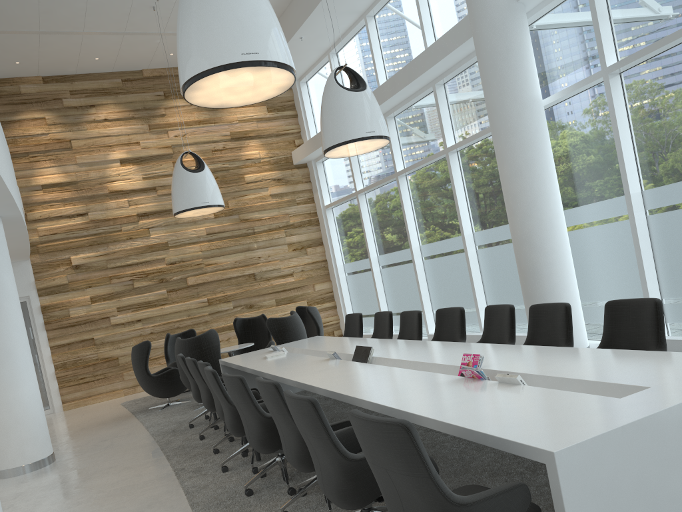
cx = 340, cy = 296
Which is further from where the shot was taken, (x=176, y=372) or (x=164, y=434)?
(x=176, y=372)

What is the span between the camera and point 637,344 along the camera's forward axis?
4.12 m

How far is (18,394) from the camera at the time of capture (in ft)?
23.0

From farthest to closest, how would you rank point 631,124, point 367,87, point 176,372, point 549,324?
point 176,372
point 367,87
point 631,124
point 549,324

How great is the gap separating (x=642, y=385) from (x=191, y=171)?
835 centimetres

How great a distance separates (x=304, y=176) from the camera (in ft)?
45.2

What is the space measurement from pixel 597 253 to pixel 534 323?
9.20 ft

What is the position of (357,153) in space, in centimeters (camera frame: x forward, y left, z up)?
(784, -23, 190)

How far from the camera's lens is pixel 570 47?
707 cm

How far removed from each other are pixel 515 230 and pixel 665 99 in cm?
206

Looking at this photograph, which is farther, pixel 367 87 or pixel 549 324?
pixel 367 87

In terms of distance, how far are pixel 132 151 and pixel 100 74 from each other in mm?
1707

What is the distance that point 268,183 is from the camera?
13.5 metres

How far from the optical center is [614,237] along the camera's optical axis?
703 centimetres

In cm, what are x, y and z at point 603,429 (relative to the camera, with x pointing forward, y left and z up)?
(234, -104, -53)

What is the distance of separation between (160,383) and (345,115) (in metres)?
5.12

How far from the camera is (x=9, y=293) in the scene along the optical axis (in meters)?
7.12

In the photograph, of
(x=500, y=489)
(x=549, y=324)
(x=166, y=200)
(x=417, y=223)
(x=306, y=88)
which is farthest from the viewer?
(x=306, y=88)

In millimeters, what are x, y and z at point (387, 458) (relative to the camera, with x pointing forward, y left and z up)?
(2328, -182, -635)

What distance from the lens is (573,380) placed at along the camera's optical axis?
3.23 metres

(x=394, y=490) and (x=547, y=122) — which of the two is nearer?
(x=394, y=490)

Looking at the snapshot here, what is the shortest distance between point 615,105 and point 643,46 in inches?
24.2

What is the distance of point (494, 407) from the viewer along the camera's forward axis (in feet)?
9.82
